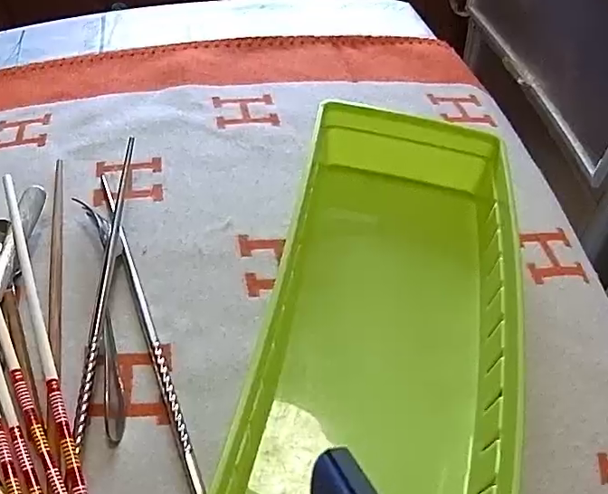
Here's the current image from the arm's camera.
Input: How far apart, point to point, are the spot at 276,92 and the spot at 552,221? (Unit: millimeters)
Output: 227 mm
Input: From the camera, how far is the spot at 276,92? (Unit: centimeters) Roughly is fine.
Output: 43 cm
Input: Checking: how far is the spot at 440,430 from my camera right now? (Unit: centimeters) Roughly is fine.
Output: 25 cm
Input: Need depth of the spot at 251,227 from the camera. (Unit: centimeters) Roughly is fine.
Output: 33 cm
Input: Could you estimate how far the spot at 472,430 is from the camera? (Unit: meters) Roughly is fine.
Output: 0.25 m
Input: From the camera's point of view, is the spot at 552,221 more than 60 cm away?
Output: no
